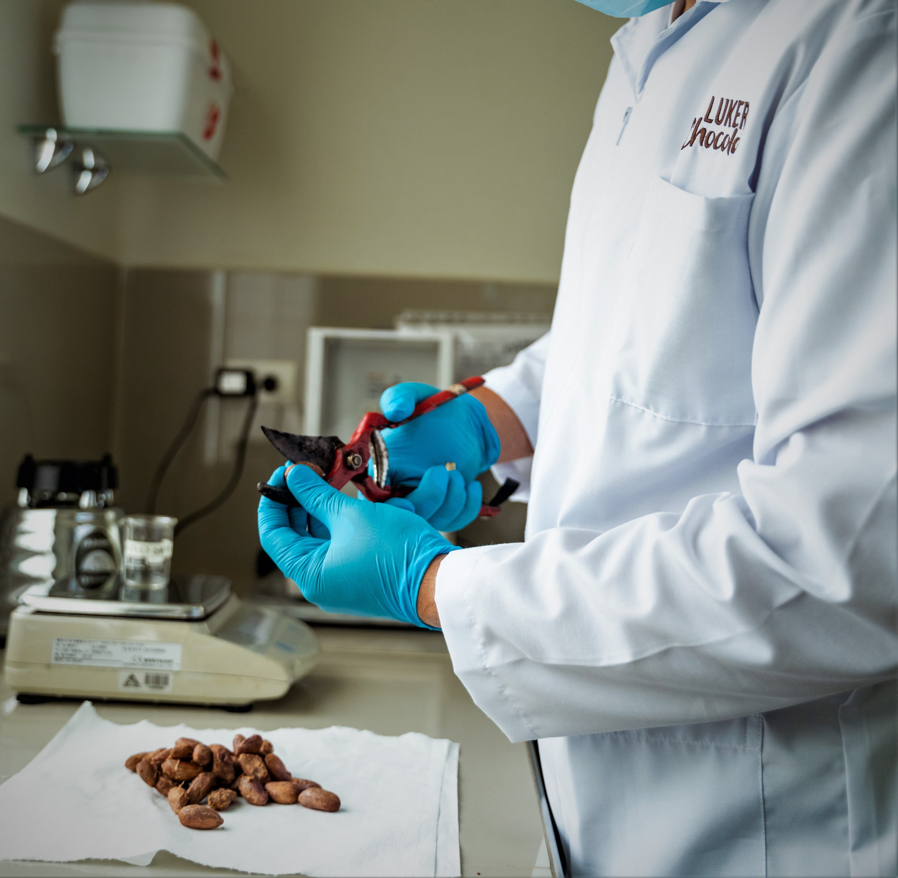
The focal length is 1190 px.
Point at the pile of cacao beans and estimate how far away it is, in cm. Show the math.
Position in the image: (224, 779)
Edge pixels: (125, 767), (339, 797)
Size in the image = √((339 - 125)² + (797 - 767)²) = 216 px
Real size ≈ 15.7 cm
Depth = focal length · real size / size in the image = 1190 · 15.7 / 216 = 86.5 cm
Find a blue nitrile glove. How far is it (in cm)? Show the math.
Position in the image: (348, 548)
Edge pixels: (259, 504), (420, 584)
Size in the image = √((420 - 259)² + (584 - 504)²) = 180 px
Real size ≈ 12.1 cm
Depth = focal length · real size / size in the image = 1190 · 12.1 / 180 = 80.0 cm
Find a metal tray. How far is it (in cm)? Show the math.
Position in the image: (132, 599)
Edge pixels: (19, 599), (227, 597)
Size in the image = √((227 - 19)² + (599 - 597)²) = 208 px
Real size ≈ 18.8 cm
Depth = focal length · real size / size in the image = 1190 · 18.8 / 208 = 107.6 cm
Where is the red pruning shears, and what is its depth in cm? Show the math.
Position in the image: (364, 451)
Edge pixels: (259, 483), (514, 479)
Size in the image = √((514 - 259)² + (483 - 479)²) = 255 px
Real size ≈ 18.6 cm
Depth = focal length · real size / size in the image = 1190 · 18.6 / 255 = 86.8 cm
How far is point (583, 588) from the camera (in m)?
0.70
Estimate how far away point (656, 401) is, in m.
0.75
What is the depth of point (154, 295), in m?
1.58
